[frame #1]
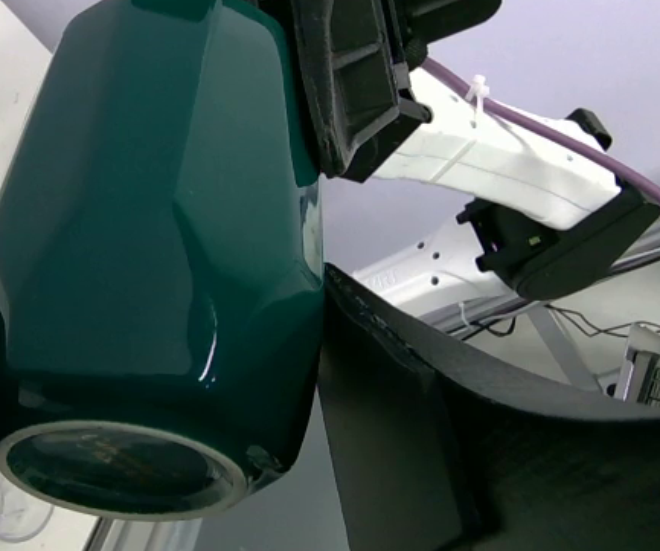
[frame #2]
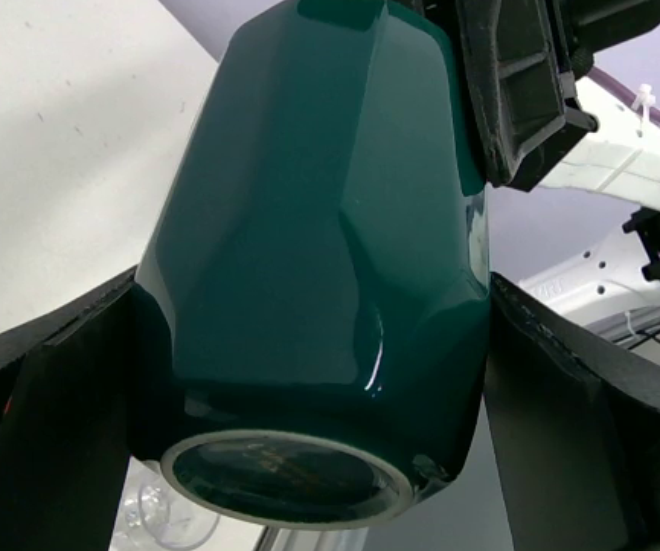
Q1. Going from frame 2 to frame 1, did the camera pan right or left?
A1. right

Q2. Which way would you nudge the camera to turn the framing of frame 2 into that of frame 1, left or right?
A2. right

